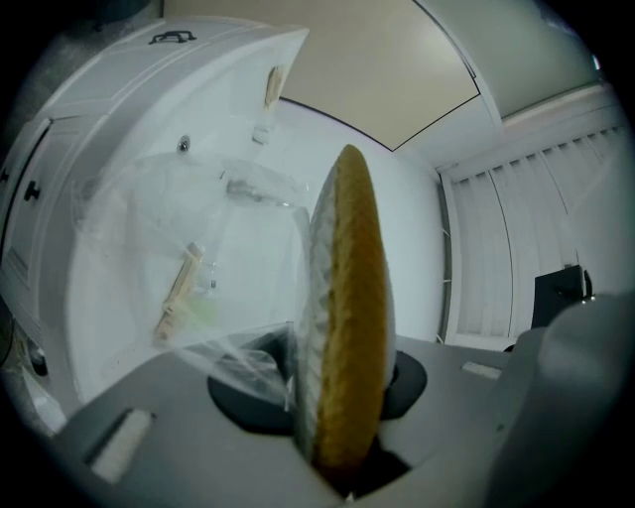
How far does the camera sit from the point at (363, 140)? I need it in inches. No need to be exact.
38 in, roughly.
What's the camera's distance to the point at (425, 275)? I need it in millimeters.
1094 mm, roughly.
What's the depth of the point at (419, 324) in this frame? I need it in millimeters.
998 mm or so.
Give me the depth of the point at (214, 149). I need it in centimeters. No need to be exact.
I'd say 39 cm.
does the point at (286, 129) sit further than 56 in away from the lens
No.
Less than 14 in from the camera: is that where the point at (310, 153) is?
No.
